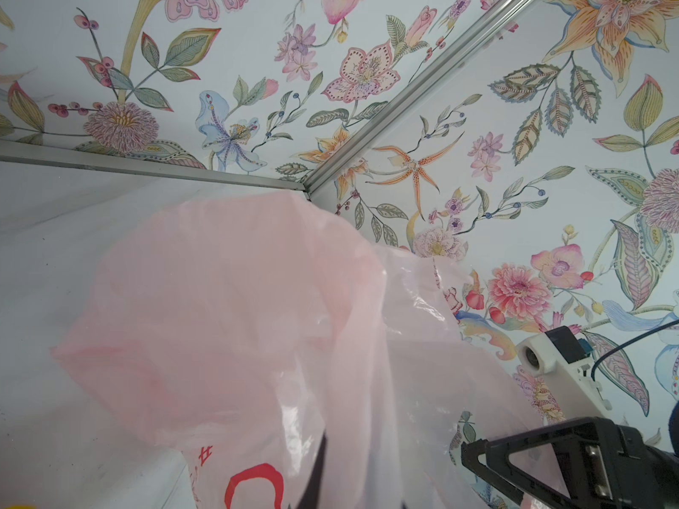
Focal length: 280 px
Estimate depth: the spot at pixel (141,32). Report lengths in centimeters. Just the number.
34.4
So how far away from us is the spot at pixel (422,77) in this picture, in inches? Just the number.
25.3
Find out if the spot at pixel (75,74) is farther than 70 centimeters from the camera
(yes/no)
No
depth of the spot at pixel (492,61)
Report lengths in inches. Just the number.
23.1
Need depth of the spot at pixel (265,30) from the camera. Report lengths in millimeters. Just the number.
406
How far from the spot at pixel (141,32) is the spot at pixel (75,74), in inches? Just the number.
3.6
